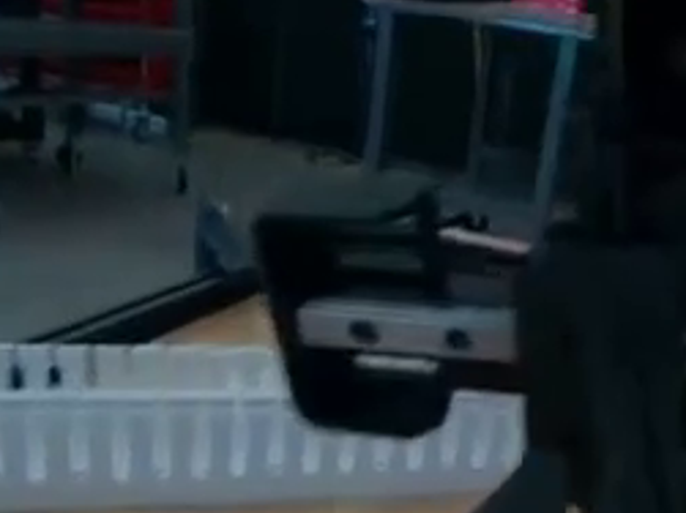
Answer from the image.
How much further from the lens than the surface at (159, 418) is the surface at (296, 83)?
[A] 4.25 meters [B] 2.02 meters
[A]

I'm trying to tell which is farther from the camera, the surface at (146, 25) or the surface at (657, 255).
[A] the surface at (657, 255) [B] the surface at (146, 25)
[B]

distance from camera to the surface at (523, 69)?
[A] 6.35 meters [B] 1.88 meters [C] 3.45 meters
[C]

Determine the distance from the surface at (146, 25) to the surface at (88, 39).
[A] 0.69 meters [B] 0.36 meters [C] 1.33 meters
[B]

What distance is the surface at (285, 1) from the camera at?
[A] 2.16 meters [B] 1.03 meters [C] 4.54 meters
[C]

How far apart are the surface at (159, 418) and the surface at (657, 255) in real space, point to point?
[A] 0.15 meters [B] 0.09 meters [C] 0.25 meters [D] 0.06 meters
[C]

What's the camera depth reading for the surface at (88, 39)?
[A] 3.68 meters [B] 6.35 meters [C] 2.14 meters
[A]

